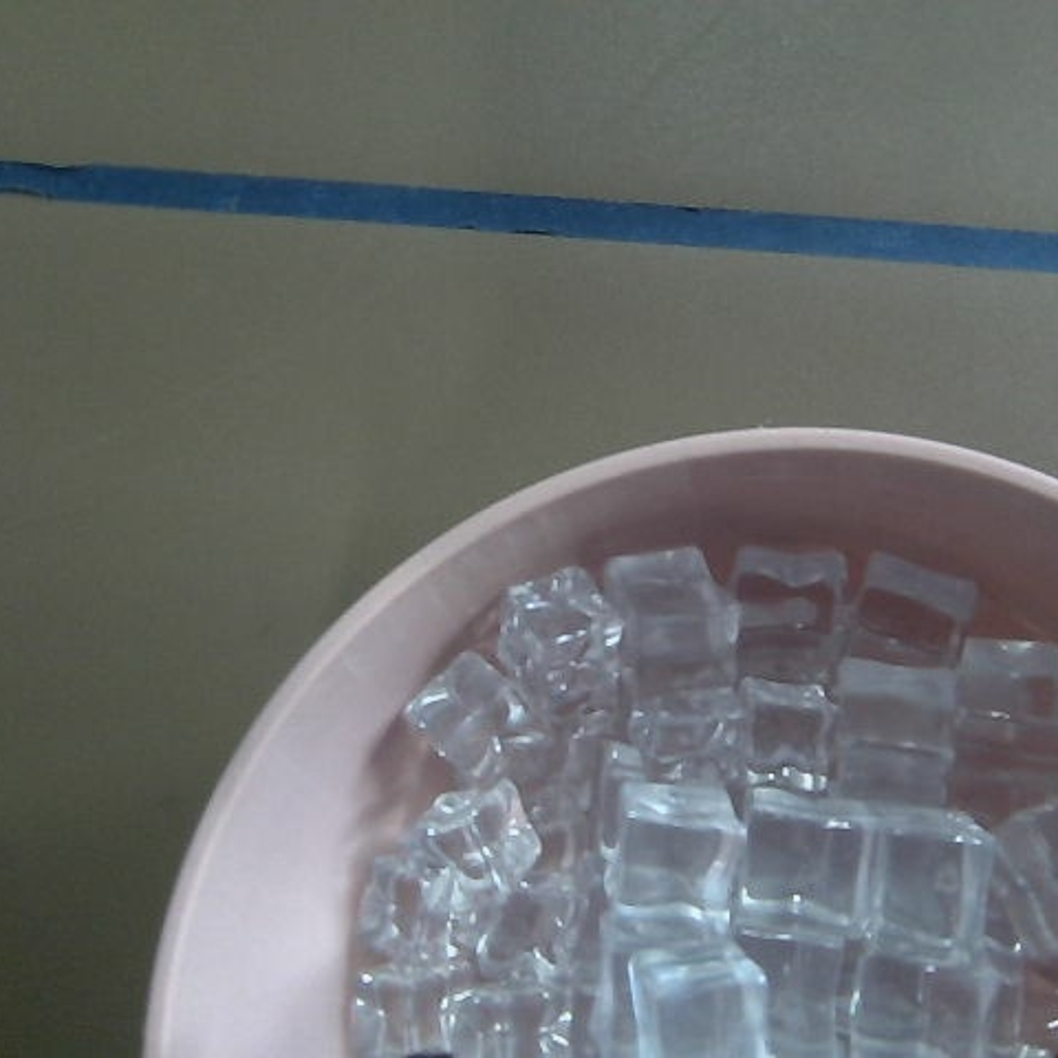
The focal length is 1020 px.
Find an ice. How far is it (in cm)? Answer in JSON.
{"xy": [697, 997], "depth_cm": 19.4}
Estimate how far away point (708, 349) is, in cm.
25.9
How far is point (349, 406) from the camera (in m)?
0.260
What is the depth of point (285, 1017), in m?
0.189
